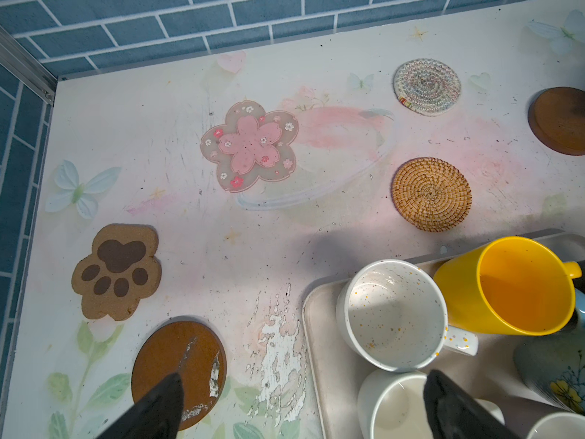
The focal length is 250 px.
<question>What is the distance between the camera and the spot at pixel column 117, row 47? Round it.</question>
<answer>Maybe 48cm.</answer>
<question>Which is the closer of the two, the spot at pixel column 122, row 310 or the spot at pixel column 479, row 399?</question>
<answer>That would be the spot at pixel column 479, row 399.</answer>
<question>Could you estimate how far the spot at pixel column 275, row 23 is from the camera? Round it.</question>
<answer>Close to 47cm.</answer>
